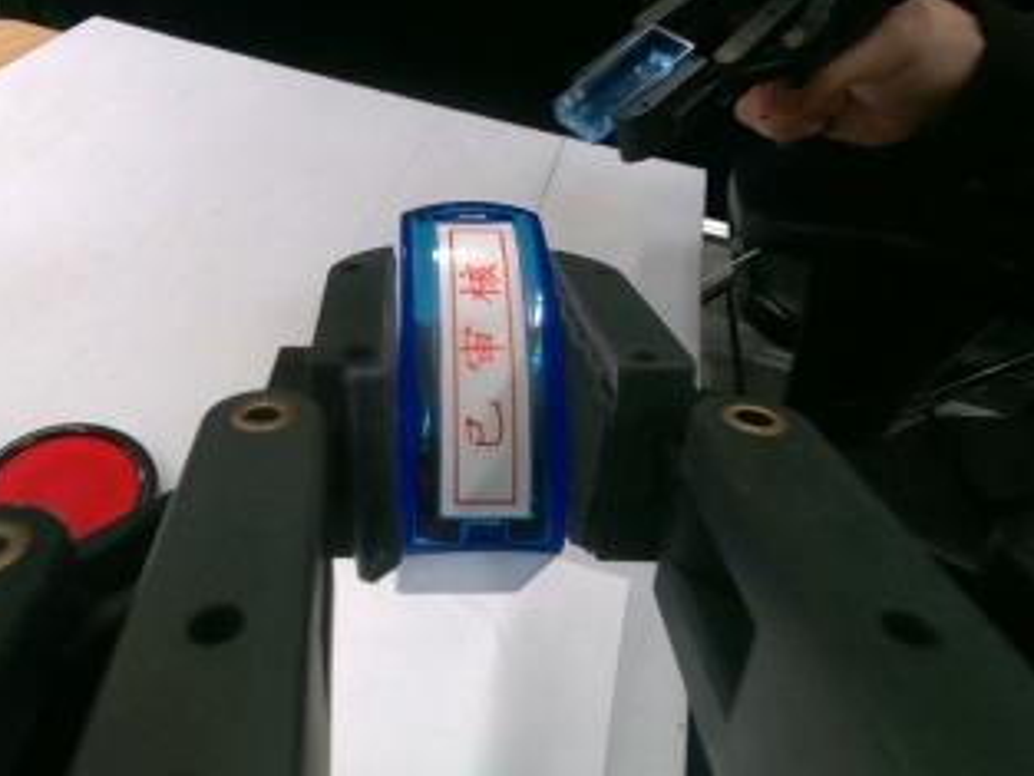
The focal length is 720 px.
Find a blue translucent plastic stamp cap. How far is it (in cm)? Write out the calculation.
Position in the image: (480, 308)
Opposite edges: (483, 206), (483, 589)
Size in the image = 589 - 206 = 383 px
True size ≈ 5.9 cm
Depth = focal length * true size / size in the image = 720 * 5.9 / 383 = 11.1 cm
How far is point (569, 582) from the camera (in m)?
0.280
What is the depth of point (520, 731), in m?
0.239
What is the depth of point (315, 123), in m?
0.502
